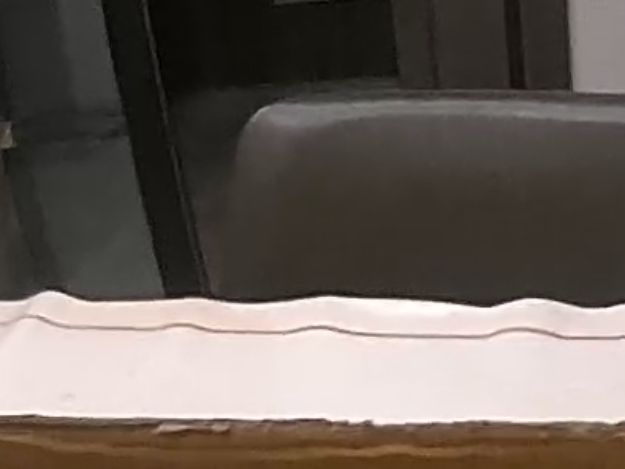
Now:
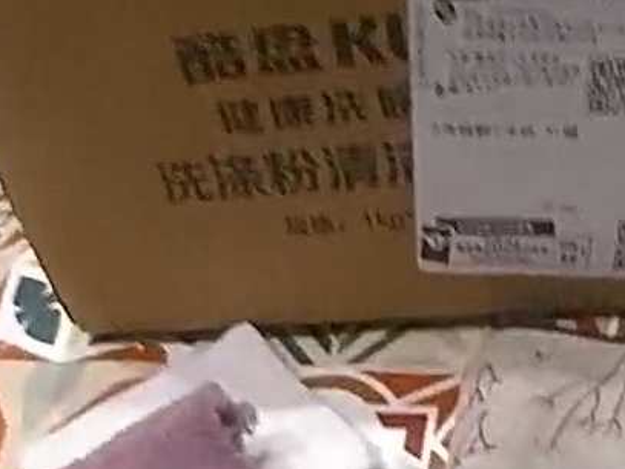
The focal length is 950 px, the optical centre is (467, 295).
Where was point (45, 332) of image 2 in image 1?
out of view
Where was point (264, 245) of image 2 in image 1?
out of view
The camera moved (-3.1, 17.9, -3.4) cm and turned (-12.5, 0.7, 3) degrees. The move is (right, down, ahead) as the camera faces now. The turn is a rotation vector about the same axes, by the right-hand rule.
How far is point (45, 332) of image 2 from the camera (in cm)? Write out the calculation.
Match in image 1: out of view, so can't triangulate
Depth ≈ 29.0 cm
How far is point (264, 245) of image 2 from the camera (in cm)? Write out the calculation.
Match in image 1: out of view, so can't triangulate
Depth ≈ 24.9 cm
